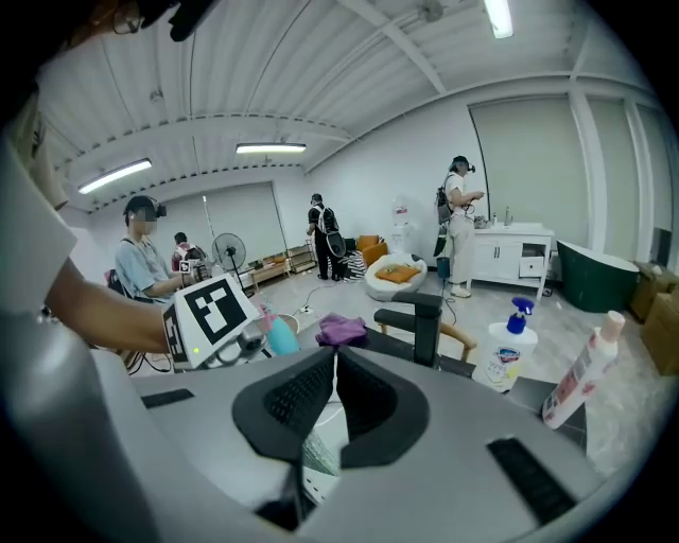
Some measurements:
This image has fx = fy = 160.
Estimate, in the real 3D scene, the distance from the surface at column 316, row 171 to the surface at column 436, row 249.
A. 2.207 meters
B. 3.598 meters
B.
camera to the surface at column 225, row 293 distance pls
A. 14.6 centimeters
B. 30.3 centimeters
A.
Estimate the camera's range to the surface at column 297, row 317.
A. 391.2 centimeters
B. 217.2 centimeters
B.
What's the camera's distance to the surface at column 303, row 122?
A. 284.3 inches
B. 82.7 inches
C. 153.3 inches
B.
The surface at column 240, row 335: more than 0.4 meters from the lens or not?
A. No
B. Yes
A.
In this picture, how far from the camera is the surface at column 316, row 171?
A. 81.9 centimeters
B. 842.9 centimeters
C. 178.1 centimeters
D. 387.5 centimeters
D.
